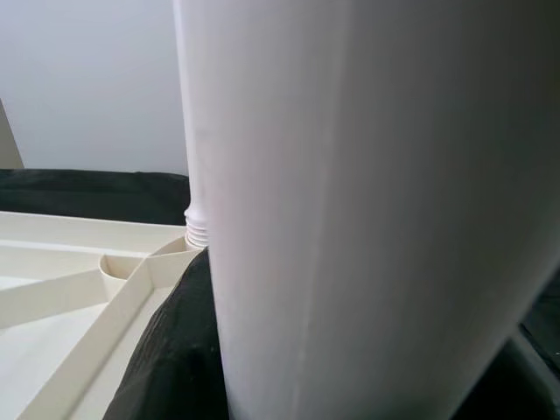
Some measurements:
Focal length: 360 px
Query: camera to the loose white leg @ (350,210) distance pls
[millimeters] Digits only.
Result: 47
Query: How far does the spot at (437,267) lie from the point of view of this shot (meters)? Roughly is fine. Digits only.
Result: 0.05
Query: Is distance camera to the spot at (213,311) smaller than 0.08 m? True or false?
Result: true
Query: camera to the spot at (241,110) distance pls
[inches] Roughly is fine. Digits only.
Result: 2
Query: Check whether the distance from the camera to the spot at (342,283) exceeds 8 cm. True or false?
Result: false
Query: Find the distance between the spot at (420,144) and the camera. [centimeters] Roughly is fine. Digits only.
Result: 4
